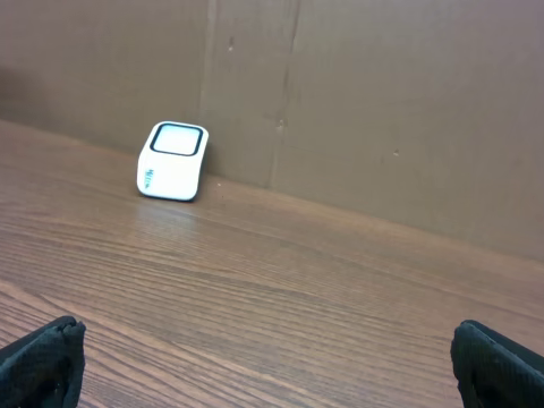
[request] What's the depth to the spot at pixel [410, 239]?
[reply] 57.2 cm
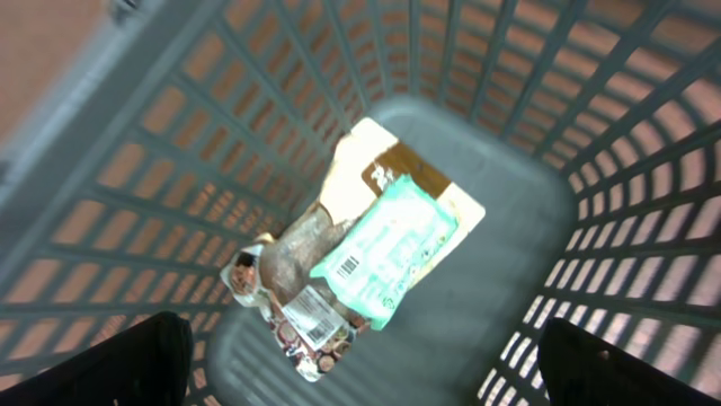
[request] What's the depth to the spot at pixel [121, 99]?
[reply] 17.2 cm
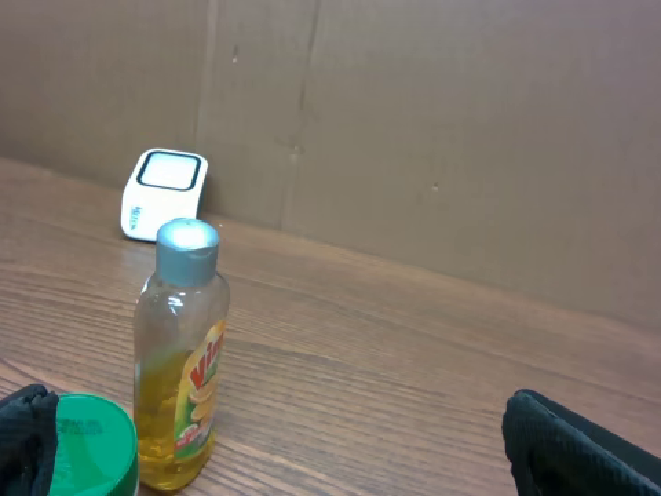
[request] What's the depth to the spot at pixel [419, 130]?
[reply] 57.3 cm
